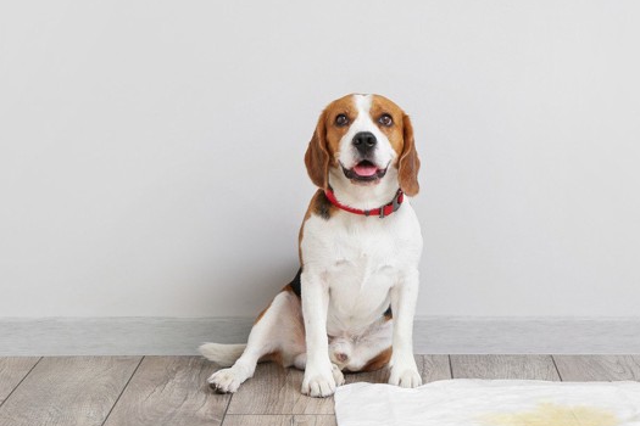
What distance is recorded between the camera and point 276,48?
320 cm

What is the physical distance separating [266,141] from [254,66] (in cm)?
23

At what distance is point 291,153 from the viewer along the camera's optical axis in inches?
128

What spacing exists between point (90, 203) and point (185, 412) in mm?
842

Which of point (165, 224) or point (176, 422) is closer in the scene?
point (176, 422)

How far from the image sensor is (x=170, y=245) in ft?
10.9

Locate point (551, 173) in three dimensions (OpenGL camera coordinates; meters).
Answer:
(0.71, 0.12, -3.22)

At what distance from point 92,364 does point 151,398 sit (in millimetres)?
410

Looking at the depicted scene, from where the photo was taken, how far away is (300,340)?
314 cm

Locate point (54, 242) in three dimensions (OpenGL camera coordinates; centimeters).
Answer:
(-84, -9, -332)

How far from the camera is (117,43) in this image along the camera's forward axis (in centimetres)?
322

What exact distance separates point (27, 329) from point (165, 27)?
3.43 ft

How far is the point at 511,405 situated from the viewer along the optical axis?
9.06ft

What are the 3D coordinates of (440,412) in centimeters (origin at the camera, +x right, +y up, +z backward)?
(31, -52, -272)

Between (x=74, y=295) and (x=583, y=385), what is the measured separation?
1.59 metres

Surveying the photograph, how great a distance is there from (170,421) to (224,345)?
0.57 meters

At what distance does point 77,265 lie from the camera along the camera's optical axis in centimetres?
333

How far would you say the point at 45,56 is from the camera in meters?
3.23

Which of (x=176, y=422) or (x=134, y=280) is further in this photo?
(x=134, y=280)

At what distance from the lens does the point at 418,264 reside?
3.21 meters

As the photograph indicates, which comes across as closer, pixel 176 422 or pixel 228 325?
pixel 176 422
